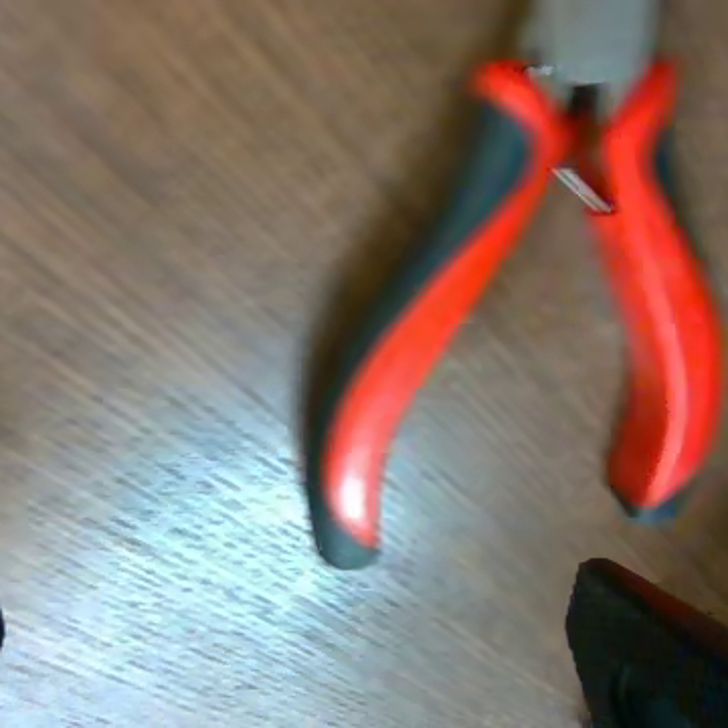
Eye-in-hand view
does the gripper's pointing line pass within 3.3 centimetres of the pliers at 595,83 no
